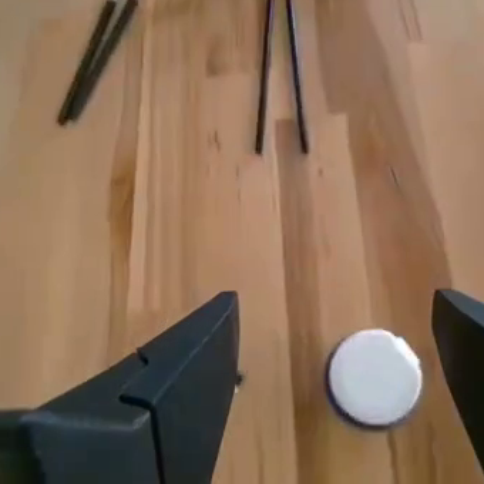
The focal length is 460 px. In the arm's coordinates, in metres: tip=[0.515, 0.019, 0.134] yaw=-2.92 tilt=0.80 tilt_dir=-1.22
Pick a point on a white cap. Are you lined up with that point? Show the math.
White cap: at (375, 365)
Spot straight below the gripper: (350, 335)
Error right in the picture ≈ 0.006 m
Error up in the picture ≈ -0.009 m
Picture right, in the arm's axes = (cos(yaw), sin(yaw)) = (cos(-2.92), sin(-2.92)) = (-0.976, -0.220)
Picture up, in the arm's axes = (-sin(yaw), cos(yaw)) = (0.220, -0.976)
Move = error right × picture right + error up × picture up = 0.006 × (-0.976, -0.220) + (-0.009) × (0.220, -0.976) = (-0.008, 0.007) m
New position = tip + move = (0.515, 0.019) + (-0.008, 0.007) = (0.507, 0.026) m
Distance to move = √((-0.008)² + 0.007²) = 0.011 m
Lined up (within 0.02 m)? 0.011 < 0.02, so yes
